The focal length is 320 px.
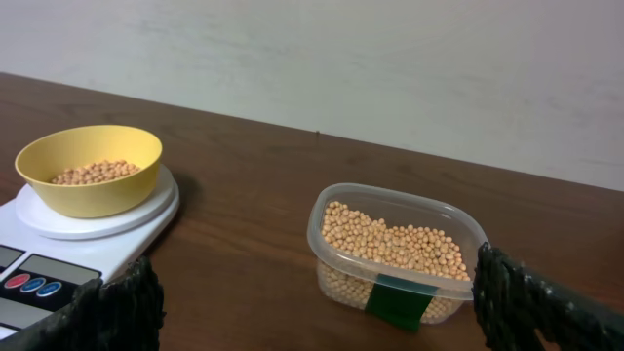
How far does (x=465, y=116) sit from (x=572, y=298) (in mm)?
563

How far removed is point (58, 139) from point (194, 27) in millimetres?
339

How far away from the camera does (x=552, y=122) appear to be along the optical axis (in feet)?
1.792

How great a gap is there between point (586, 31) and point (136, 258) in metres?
0.681

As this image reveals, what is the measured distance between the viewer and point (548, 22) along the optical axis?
48.1 centimetres

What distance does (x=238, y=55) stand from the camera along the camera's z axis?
577 millimetres

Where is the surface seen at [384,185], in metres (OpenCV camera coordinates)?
(0.117, 0.018, 0.488)

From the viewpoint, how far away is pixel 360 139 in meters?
0.617

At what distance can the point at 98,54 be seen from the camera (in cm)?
61.9

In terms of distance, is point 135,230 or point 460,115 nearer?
point 135,230

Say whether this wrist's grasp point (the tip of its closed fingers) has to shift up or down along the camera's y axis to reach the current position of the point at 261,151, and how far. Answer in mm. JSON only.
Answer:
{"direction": "up", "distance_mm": 72}

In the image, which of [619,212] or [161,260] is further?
[619,212]

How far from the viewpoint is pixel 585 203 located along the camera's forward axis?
20.73 inches

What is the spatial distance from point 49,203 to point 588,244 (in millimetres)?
634

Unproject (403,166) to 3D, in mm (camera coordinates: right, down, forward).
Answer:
(164, -13, 552)

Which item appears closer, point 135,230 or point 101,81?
point 135,230

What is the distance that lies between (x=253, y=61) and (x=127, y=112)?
0.844ft

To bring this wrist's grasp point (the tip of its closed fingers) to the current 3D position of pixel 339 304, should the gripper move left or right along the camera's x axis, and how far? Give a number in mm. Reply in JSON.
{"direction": "right", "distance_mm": 29}

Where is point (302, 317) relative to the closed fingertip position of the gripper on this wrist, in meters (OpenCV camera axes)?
(-0.005, 0.090, 0.181)

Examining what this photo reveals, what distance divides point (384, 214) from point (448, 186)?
0.234 metres

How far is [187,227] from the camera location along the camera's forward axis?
352 millimetres

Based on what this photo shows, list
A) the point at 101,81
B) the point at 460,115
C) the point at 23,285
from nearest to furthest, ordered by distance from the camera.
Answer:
the point at 23,285
the point at 460,115
the point at 101,81

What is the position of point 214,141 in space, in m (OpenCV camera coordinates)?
(-0.161, -0.055, 0.537)

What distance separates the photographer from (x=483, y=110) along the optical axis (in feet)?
1.821

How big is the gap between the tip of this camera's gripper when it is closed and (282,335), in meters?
0.192

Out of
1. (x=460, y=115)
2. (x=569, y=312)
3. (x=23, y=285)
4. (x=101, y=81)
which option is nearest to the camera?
(x=569, y=312)

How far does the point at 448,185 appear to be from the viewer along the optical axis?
0.515 meters
